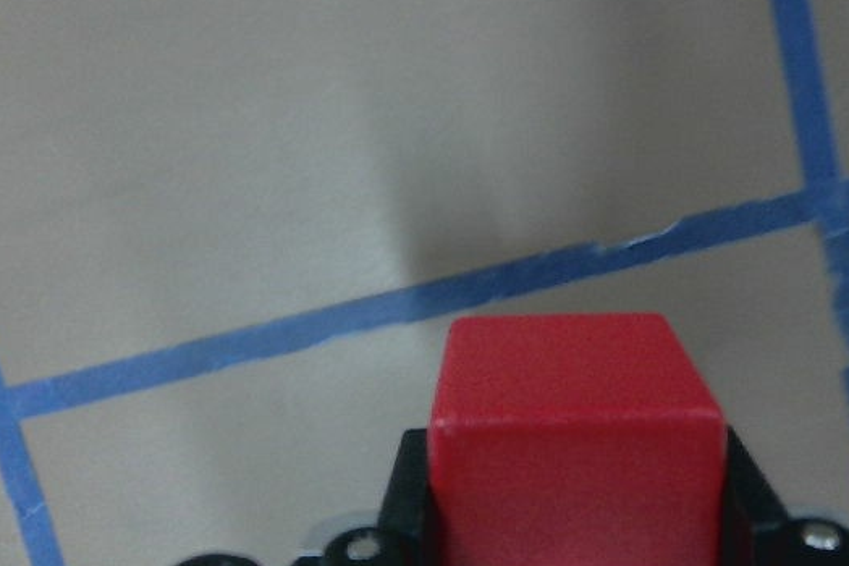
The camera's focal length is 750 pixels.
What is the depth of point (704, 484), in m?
0.127
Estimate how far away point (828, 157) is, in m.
0.218
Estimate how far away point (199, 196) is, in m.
0.222
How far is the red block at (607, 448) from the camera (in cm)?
12.8
